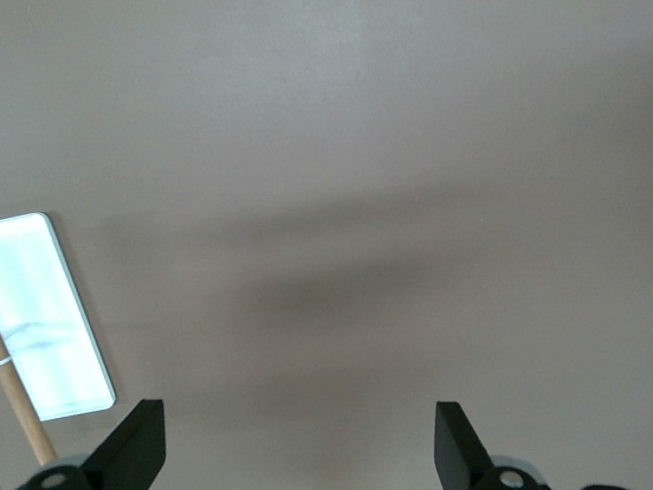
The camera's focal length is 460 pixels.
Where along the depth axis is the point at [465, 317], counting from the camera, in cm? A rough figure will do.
52
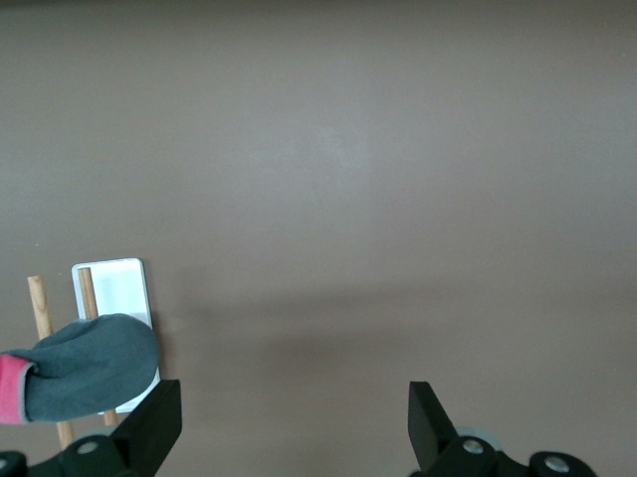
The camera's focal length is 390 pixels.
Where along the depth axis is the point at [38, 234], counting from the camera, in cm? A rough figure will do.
59
